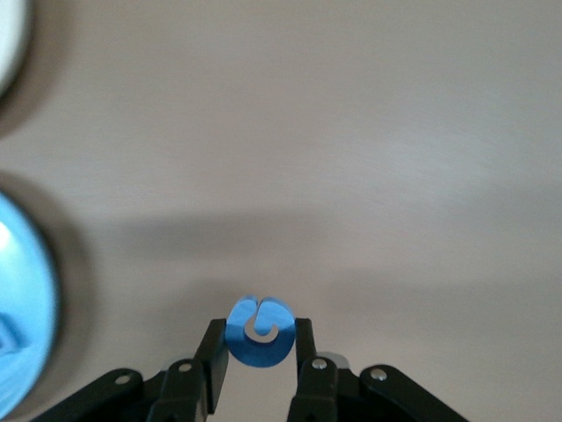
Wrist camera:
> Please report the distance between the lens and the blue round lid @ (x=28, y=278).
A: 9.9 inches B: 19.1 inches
A
